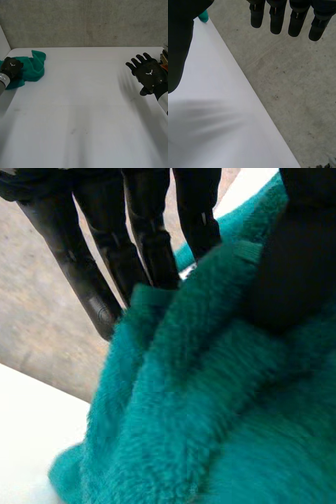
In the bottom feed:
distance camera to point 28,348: 451 mm
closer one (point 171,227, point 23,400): Point 23,400
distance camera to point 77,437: 365 mm
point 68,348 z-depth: 466 mm
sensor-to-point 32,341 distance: 451 mm
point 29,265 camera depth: 431 mm
